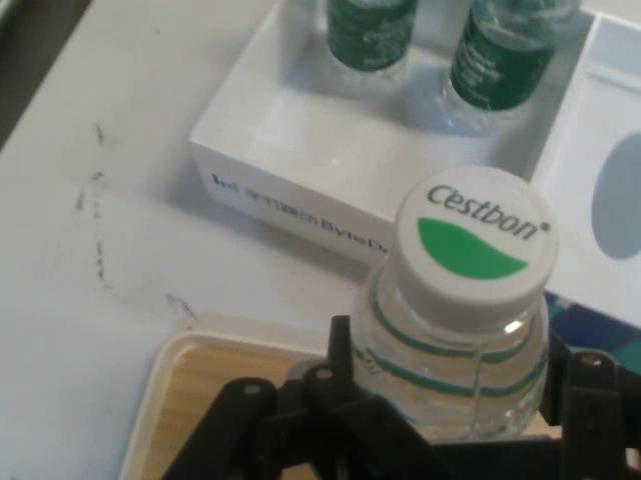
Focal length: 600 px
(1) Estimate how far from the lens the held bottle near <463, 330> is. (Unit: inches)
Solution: 5.0
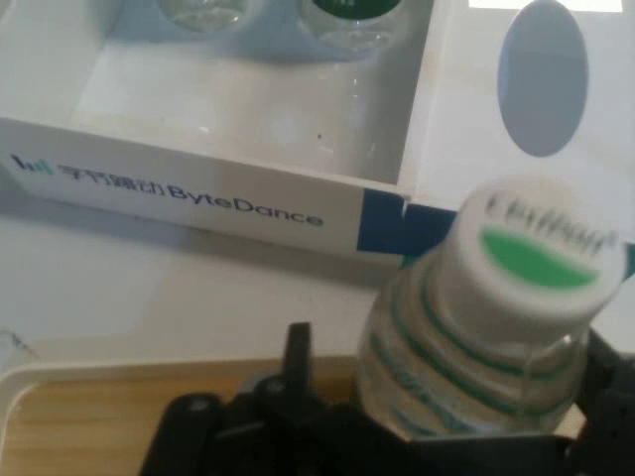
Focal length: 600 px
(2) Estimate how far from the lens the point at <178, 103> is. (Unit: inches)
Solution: 13.9
